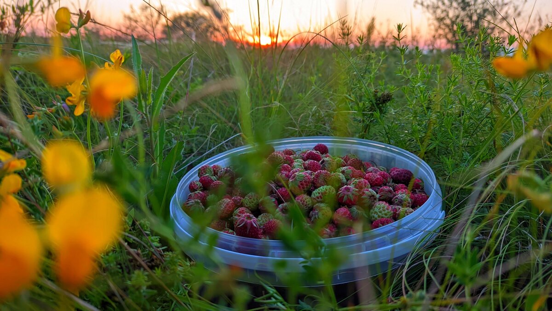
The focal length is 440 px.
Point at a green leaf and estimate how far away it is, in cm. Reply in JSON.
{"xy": [163, 89], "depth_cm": 32.3}
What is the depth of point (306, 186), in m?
0.344
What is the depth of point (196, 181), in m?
0.395
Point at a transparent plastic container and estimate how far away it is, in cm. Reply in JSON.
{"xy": [353, 245], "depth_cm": 27.7}
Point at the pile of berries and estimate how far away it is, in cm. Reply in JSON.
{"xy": [309, 193], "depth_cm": 35.1}
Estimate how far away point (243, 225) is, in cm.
30.7
